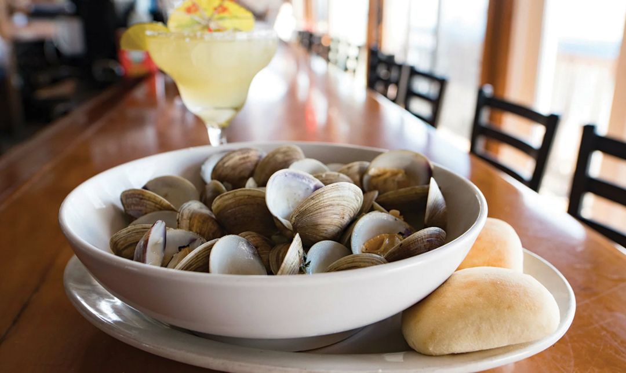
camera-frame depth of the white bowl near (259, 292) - 357 mm
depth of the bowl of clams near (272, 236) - 471 mm
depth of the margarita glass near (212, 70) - 644 mm
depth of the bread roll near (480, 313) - 392 mm
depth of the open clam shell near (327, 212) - 441 mm
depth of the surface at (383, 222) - 450 mm
